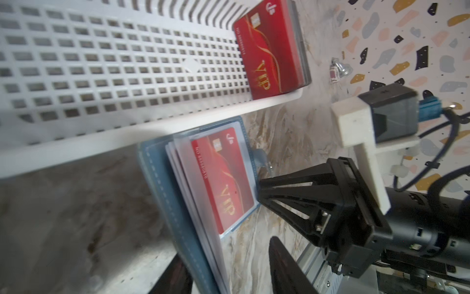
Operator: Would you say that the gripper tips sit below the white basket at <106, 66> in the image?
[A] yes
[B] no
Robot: A
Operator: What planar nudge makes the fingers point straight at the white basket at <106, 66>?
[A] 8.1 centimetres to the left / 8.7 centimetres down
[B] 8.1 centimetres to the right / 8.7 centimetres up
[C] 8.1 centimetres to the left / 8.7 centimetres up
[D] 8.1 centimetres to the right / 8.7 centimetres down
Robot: C
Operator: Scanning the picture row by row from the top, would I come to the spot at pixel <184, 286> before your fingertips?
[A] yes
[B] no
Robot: B
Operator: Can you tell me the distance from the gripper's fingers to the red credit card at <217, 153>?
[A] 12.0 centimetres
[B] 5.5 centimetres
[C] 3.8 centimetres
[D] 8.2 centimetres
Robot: D
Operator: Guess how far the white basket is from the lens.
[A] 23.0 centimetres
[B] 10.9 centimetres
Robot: B
